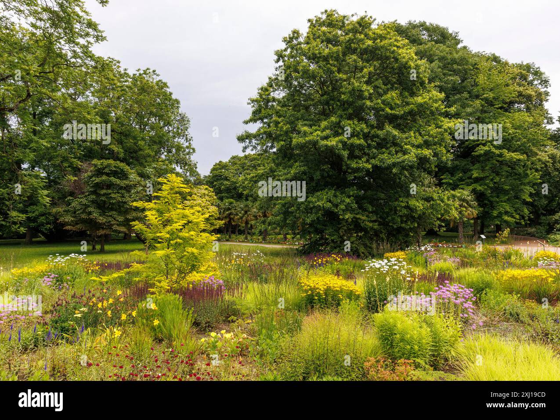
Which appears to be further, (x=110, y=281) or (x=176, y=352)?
(x=110, y=281)

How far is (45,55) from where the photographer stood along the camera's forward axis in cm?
1201

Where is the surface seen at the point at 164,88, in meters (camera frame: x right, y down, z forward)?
(-11.06, -11.63, 26.90)

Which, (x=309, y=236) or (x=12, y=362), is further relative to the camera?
(x=309, y=236)

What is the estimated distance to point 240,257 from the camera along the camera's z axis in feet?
39.7

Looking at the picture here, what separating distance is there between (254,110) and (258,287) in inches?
480

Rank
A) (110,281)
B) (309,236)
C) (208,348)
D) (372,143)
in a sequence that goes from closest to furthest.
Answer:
(208,348)
(110,281)
(372,143)
(309,236)

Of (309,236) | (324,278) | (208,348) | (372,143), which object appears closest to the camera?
(208,348)

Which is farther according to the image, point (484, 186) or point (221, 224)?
point (484, 186)

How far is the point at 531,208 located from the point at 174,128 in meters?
38.1

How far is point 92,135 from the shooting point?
17667mm

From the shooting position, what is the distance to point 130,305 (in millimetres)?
5494

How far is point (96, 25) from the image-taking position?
1286cm

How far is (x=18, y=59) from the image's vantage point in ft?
34.9

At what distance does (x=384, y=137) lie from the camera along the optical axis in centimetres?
1325

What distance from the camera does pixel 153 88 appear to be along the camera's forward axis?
25.6 metres

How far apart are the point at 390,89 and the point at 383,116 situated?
67.1 inches

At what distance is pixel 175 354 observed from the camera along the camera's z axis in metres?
3.79

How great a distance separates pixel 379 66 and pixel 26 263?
20321 mm

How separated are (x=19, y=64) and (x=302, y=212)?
1283 cm

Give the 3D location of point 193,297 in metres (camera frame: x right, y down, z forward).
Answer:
(-1.80, 1.82, 5.83)

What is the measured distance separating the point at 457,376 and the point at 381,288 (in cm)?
270

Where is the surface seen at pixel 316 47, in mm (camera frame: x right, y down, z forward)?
(1791, -8067, 13864)
